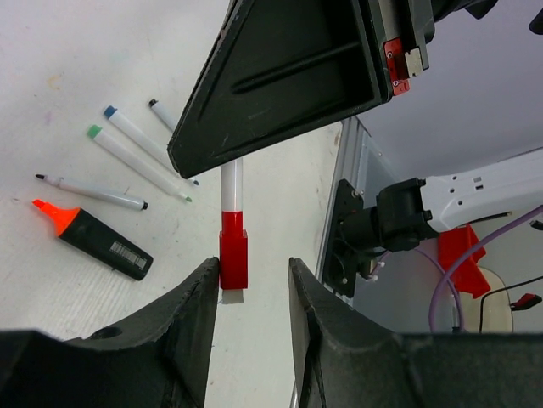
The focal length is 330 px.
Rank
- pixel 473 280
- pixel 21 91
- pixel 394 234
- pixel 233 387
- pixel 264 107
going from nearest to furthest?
pixel 264 107 → pixel 21 91 → pixel 233 387 → pixel 394 234 → pixel 473 280

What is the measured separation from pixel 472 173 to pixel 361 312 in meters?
0.26

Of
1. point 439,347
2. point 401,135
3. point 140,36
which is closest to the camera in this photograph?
point 439,347

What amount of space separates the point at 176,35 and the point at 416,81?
1.456ft

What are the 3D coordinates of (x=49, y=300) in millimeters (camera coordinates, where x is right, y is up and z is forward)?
(-164, -68, 236)

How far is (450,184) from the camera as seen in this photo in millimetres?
418

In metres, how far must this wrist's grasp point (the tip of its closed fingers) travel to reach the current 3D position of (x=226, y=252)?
0.02

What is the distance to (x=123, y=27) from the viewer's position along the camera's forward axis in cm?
34.5

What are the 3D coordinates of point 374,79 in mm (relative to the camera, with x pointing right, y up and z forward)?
(35, 46, 120)

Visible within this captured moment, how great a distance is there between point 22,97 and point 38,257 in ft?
0.42

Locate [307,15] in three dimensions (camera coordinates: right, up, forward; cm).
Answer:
(1.0, 6.4, 10.9)

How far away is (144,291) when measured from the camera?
0.945ft

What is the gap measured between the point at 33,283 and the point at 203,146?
0.661 ft

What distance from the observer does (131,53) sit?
344mm

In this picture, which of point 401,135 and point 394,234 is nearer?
point 394,234

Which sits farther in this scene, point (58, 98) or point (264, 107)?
point (58, 98)

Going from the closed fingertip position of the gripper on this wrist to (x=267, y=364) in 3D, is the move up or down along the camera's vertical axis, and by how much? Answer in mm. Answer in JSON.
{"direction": "down", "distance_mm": 150}

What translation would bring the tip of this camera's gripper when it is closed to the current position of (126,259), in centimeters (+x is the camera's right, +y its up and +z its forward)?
(-11.6, -1.9, 12.3)

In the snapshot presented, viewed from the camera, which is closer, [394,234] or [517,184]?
[517,184]

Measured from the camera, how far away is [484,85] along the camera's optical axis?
23.38 inches

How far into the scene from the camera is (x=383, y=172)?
0.75 metres

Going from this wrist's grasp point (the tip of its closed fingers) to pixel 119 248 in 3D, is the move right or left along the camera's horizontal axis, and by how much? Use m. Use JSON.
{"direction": "left", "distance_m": 0.120}

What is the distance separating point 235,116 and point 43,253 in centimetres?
21.2

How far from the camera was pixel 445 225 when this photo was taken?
1.373 feet

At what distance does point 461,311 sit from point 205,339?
0.92m

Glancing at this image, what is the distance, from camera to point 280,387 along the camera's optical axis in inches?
14.58

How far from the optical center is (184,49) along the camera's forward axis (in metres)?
0.40
